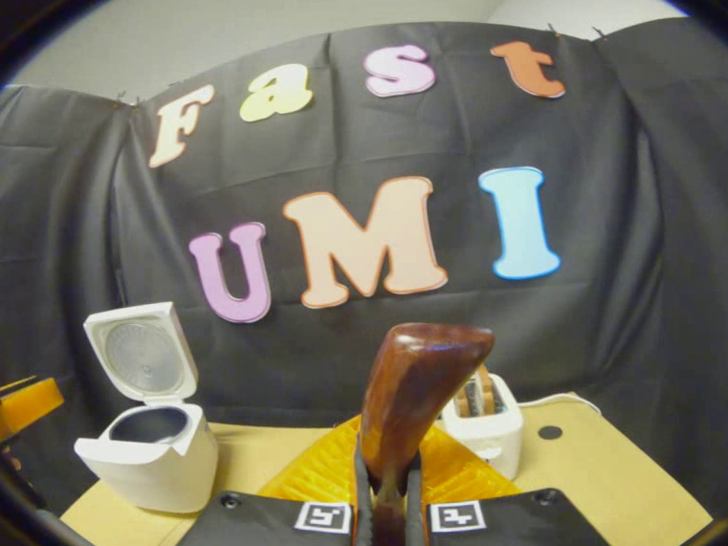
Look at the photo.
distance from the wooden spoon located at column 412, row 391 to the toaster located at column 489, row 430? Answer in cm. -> About 39.9 centimetres.
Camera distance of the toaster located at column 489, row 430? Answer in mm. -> Somewhere near 363 millimetres.
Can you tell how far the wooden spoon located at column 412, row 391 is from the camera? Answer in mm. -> I'd estimate 76 millimetres.
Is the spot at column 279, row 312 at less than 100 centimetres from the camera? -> Yes.
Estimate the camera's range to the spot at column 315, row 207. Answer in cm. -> Estimated at 74.8 centimetres.
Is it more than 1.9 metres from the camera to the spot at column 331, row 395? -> No.
